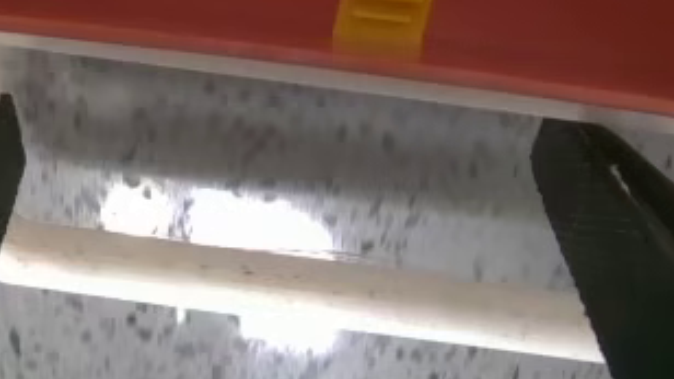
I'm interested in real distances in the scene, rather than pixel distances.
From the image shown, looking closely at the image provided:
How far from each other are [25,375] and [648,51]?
0.561 feet

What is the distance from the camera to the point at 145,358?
186mm

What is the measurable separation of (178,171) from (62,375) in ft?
0.22

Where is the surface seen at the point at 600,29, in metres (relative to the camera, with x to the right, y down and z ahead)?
(0.056, -0.034, 0.161)

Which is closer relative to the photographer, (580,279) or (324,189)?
(580,279)

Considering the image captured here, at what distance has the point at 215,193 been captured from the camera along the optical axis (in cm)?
17.4

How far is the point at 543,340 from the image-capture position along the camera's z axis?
6.76 inches

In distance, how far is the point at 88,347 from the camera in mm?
183

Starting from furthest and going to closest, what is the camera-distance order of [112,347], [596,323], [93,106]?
[112,347], [93,106], [596,323]

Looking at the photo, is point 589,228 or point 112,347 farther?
point 112,347

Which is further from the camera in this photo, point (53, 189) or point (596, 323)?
point (53, 189)

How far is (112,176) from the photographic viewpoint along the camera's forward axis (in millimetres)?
169

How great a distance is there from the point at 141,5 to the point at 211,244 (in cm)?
6.2

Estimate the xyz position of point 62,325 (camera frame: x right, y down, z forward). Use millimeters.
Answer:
(-72, 36, 180)

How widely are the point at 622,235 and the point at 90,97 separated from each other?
116 millimetres

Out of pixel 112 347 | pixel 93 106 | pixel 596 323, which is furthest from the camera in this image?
pixel 112 347

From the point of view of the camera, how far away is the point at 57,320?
0.589 ft

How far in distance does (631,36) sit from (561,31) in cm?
1.5

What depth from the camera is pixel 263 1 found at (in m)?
0.15

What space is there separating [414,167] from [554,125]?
56mm

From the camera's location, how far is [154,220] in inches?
6.85

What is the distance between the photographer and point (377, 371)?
0.637 feet

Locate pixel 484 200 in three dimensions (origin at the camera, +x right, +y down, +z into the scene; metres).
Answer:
(0.035, 0.002, 0.182)
